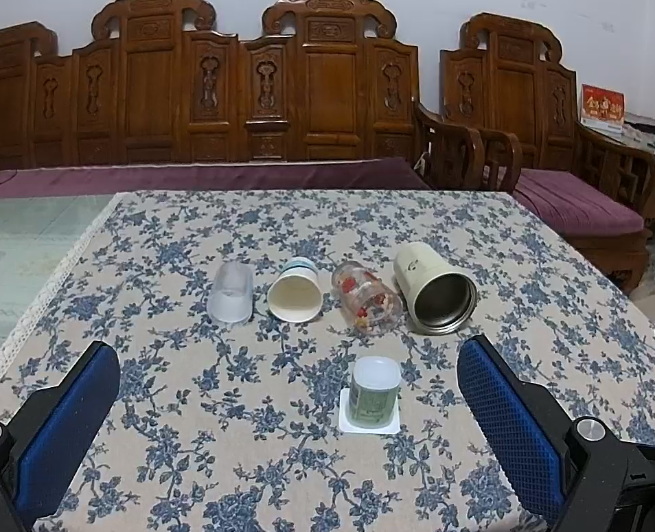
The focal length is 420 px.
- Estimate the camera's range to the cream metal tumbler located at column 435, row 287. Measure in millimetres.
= 565
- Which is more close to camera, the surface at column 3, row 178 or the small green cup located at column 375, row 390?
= small green cup located at column 375, row 390
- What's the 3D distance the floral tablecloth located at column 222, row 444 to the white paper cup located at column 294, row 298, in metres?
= 0.223
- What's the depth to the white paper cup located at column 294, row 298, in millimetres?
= 550
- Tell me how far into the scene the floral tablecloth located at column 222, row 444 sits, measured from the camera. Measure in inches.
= 15.1
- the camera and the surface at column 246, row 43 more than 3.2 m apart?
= No
